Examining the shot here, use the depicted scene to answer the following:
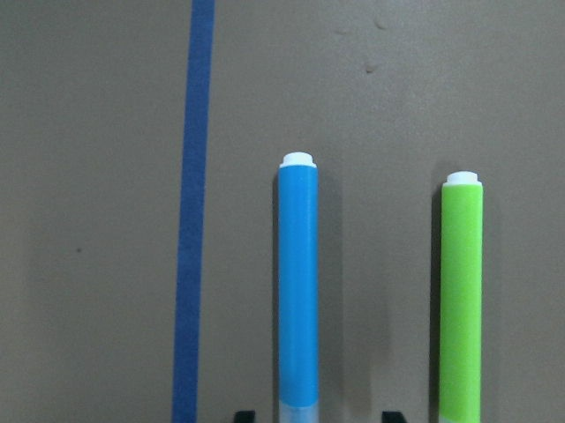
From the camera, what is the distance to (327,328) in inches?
6.59

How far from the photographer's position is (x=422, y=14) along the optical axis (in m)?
0.181

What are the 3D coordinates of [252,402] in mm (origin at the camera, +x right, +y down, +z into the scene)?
(-12, 78, 164)

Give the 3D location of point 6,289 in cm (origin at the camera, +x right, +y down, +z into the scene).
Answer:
(-11.3, 3.3, 16.6)

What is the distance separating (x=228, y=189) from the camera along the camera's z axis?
172 mm

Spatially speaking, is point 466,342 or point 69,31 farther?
point 69,31

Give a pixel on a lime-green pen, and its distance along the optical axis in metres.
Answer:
[462, 300], 0.157 metres

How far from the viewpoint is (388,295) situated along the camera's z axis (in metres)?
0.169

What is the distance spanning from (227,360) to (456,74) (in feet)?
0.515

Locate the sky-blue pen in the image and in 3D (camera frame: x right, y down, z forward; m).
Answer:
[298,291], at (0.006, 0.031, 0.156)

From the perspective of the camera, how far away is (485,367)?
167 mm

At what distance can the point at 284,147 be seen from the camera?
0.174 m

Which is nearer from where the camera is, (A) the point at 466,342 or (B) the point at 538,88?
(A) the point at 466,342

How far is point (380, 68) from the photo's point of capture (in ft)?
0.585

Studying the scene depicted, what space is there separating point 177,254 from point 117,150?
2.01 inches

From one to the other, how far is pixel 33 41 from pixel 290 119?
117 millimetres

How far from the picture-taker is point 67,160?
0.172 m

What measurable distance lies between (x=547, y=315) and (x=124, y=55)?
212 millimetres
